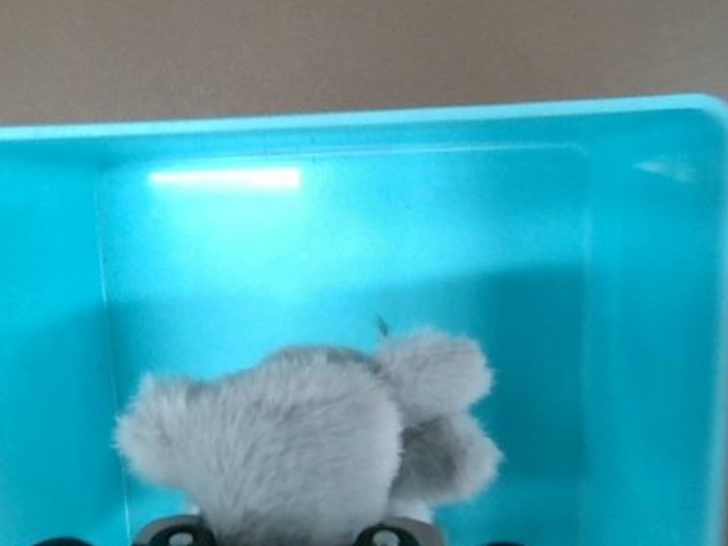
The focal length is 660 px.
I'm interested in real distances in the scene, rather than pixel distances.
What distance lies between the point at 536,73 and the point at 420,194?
0.07m

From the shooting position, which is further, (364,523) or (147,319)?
(147,319)

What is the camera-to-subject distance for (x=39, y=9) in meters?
0.28

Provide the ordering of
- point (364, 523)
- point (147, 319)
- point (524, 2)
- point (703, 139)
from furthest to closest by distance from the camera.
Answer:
point (147, 319) → point (524, 2) → point (703, 139) → point (364, 523)

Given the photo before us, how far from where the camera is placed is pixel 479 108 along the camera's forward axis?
0.609 ft

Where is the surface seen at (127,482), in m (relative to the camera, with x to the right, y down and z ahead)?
(-0.115, 0.102, 0.312)

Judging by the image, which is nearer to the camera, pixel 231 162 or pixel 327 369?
pixel 327 369

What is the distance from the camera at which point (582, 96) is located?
0.28 metres

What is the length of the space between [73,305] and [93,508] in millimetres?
92

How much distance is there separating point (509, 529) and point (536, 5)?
238 millimetres

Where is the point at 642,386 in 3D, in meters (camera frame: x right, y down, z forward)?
(0.105, 0.043, 0.248)

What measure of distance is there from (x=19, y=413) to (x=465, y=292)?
7.37 inches

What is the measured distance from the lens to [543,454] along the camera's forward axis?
0.31 meters

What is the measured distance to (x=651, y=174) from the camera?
233 millimetres

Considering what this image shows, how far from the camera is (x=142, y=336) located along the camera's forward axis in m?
0.30

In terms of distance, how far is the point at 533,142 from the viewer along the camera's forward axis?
0.28m

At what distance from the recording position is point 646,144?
23.4 cm

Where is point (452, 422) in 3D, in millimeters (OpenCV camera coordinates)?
(20, 35, 153)

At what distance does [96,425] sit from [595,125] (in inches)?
9.48

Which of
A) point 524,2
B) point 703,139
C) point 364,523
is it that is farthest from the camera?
point 524,2

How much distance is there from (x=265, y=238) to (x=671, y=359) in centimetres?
17.0

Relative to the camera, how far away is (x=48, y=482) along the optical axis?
0.25 meters

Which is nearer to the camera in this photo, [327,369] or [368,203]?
[327,369]
